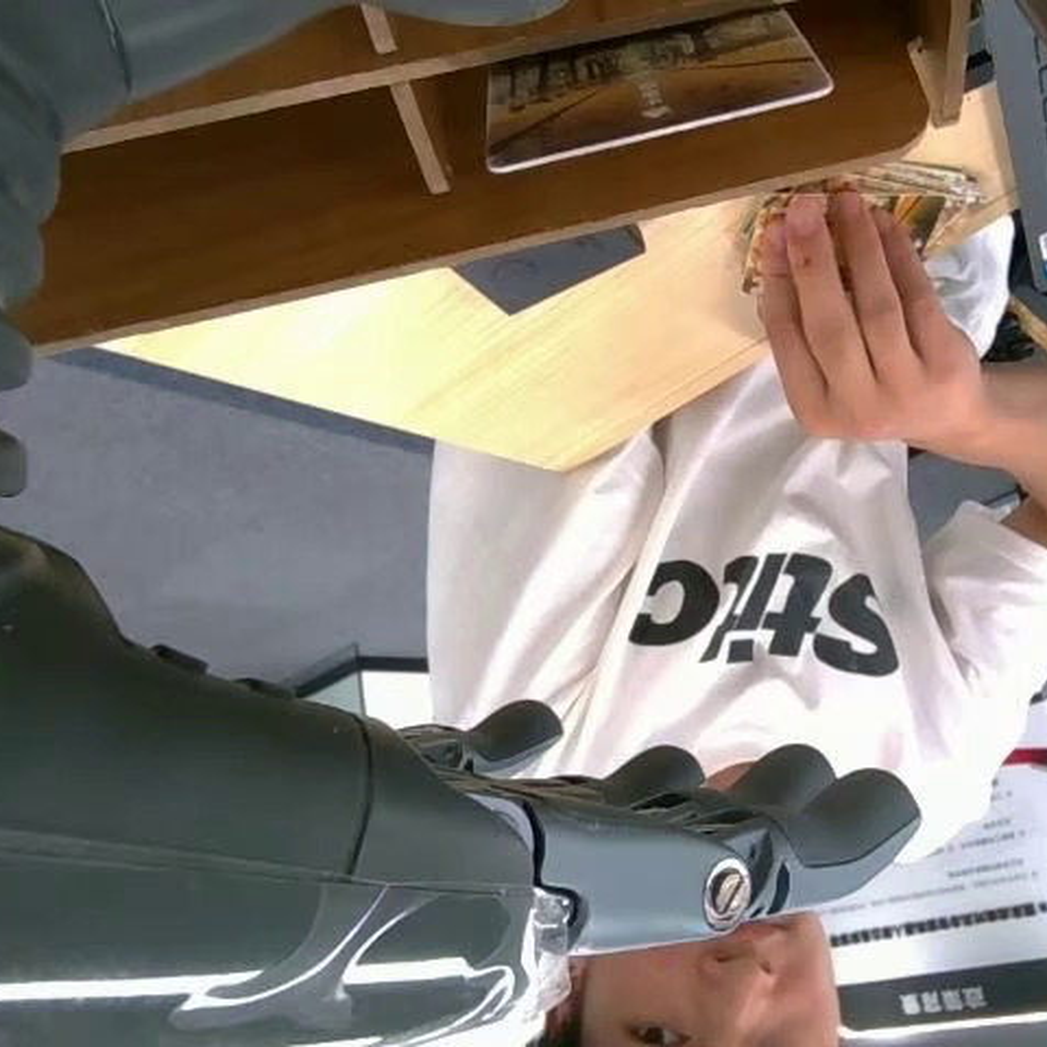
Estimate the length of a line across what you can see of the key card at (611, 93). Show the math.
Actual size ≈ 5.6 cm
Edges: (488, 121), (811, 48)
Size in the image = sqrt((811 - 488)^2 + (121 - 48)^2) = 331 px
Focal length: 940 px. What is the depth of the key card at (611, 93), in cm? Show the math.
Distance = focal length * actual size / size in the image = 940 * 5.6 / 331 = 15.9 cm
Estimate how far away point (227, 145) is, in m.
0.204
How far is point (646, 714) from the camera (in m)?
0.608
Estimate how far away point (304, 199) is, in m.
0.198
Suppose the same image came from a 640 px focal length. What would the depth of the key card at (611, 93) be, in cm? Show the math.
Distance = focal length * actual size / size in the image = 640 * 5.6 / 331 = 10.8 cm
